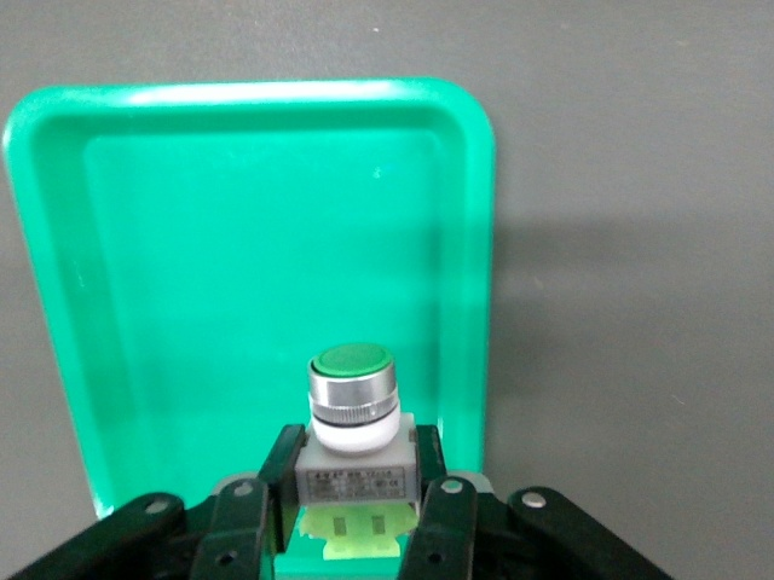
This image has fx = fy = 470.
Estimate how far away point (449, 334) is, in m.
0.29
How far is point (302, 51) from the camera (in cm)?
25.9
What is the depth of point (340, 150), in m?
0.27
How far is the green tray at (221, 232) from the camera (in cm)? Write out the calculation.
Physical size: about 26.5 cm
Opposite edges: (44, 305), (489, 251)
Apparent size = sqrt((489 - 44)^2 + (305 - 251)^2) = 448 px
Depth = focal length * physical size / apparent size = 470 * 26.5 / 448 = 27.8 cm
